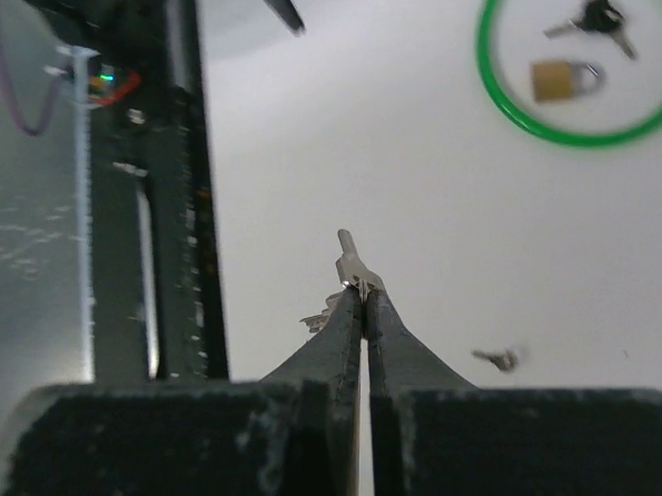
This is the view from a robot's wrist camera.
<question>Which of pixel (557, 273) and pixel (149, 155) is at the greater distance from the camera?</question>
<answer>pixel (149, 155)</answer>
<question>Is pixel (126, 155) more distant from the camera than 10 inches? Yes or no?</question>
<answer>yes</answer>
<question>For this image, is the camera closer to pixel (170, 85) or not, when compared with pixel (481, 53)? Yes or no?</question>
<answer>no</answer>
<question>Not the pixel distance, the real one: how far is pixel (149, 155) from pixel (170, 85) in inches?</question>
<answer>3.2</answer>
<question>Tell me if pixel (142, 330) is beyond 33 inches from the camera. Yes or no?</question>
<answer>no</answer>
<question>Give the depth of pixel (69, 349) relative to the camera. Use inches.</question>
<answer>19.5</answer>
